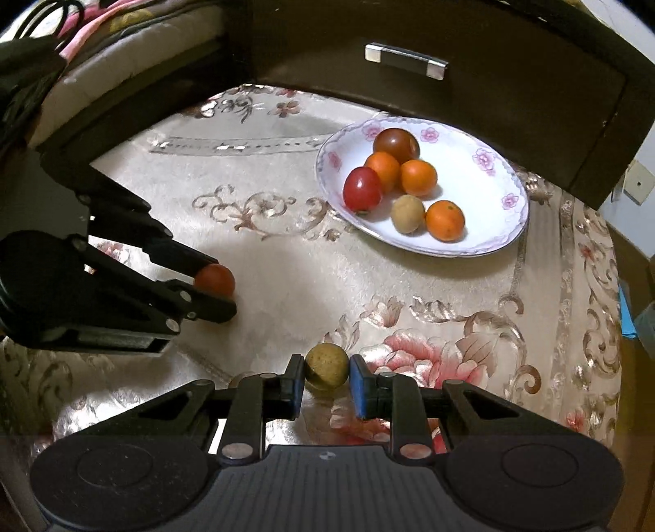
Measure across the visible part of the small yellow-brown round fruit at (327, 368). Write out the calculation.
True size: about 2.3 cm
Opposite edges: (327, 342), (327, 391)
Size in pixels = 391 - 342 = 49 px
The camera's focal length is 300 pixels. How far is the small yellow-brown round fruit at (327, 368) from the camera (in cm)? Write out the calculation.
Distance from the camera = focal length * true size / size in pixels = 300 * 2.3 / 49 = 14.1 cm
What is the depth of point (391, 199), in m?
0.24
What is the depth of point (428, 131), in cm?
26.9
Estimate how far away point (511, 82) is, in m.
0.21
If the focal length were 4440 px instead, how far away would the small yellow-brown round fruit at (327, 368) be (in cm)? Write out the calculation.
Distance from the camera = focal length * true size / size in pixels = 4440 * 2.3 / 49 = 208.4 cm
